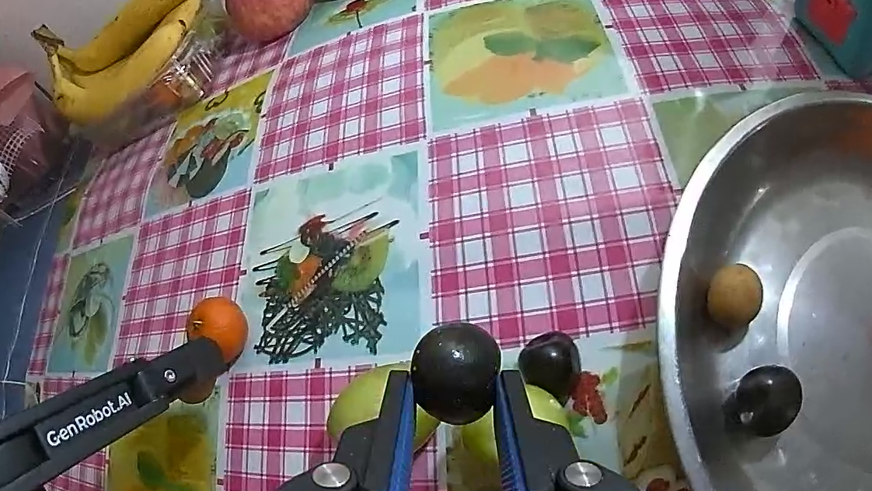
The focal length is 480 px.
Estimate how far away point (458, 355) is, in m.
0.12
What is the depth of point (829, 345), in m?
0.15
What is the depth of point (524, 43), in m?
0.27
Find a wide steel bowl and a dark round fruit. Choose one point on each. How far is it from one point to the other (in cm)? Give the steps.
Wide steel bowl: pixel (832, 193), depth ≈ 17.6 cm
Dark round fruit: pixel (457, 361), depth ≈ 11.4 cm
Difference across the image ≈ 19.5 cm
Depth difference = 17.6 − 11.4 = 6.2 cm
Total distance = √(difference across the image² + depth difference²) = √(19.5² + 6.2²) = 20.5 cm
